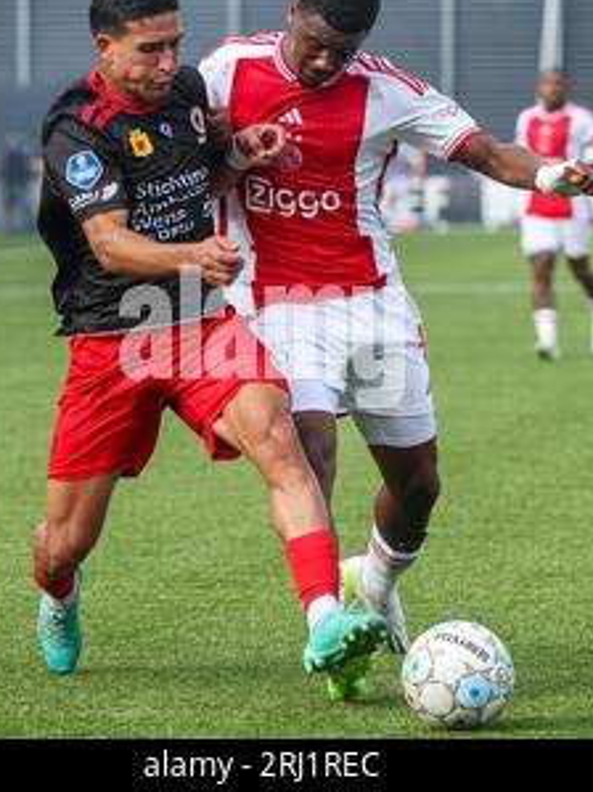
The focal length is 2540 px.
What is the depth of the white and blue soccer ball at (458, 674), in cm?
713.3
